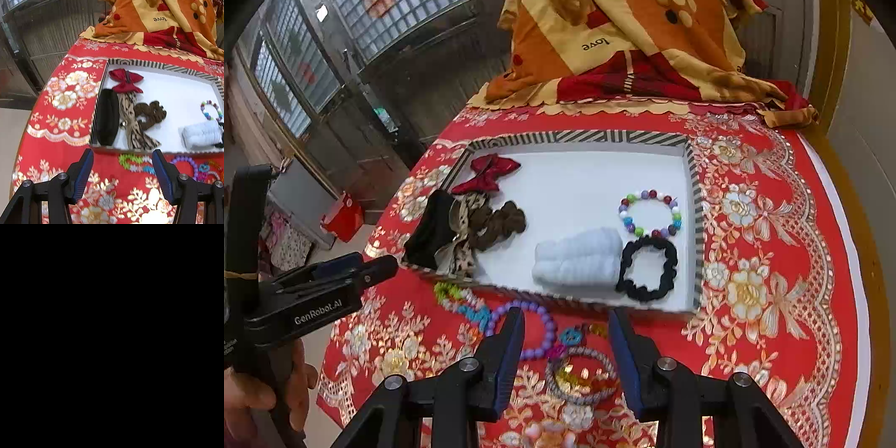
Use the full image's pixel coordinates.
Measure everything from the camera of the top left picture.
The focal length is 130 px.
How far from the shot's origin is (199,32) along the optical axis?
380 mm

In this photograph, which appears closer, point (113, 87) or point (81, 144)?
point (81, 144)

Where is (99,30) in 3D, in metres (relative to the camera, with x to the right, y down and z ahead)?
(-0.056, -0.338, 0.447)

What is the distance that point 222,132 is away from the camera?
22.1cm

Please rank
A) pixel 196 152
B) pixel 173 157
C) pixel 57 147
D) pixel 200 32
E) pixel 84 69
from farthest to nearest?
pixel 200 32, pixel 84 69, pixel 57 147, pixel 173 157, pixel 196 152

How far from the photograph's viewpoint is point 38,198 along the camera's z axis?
0.199 feet

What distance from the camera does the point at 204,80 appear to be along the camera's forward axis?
304 mm

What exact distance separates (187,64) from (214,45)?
25.8 cm

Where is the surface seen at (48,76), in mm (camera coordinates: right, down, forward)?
(-606, -342, 1082)

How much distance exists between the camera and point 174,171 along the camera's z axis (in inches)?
3.06

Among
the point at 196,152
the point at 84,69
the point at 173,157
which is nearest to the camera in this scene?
the point at 196,152

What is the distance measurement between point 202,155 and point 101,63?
1.166ft

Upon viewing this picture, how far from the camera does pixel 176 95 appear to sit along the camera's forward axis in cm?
28.5

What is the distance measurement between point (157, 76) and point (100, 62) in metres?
0.173

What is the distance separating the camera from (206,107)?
263mm

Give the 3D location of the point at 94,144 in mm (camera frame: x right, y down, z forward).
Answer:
(-28, 51, 195)

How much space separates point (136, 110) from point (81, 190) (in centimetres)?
18.8

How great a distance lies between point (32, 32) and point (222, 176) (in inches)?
48.02

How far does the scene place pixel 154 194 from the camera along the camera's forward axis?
17.7 cm

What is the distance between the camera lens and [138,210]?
0.539ft

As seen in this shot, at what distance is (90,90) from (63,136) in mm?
128

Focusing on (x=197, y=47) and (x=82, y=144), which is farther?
(x=197, y=47)

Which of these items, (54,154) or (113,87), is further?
(113,87)
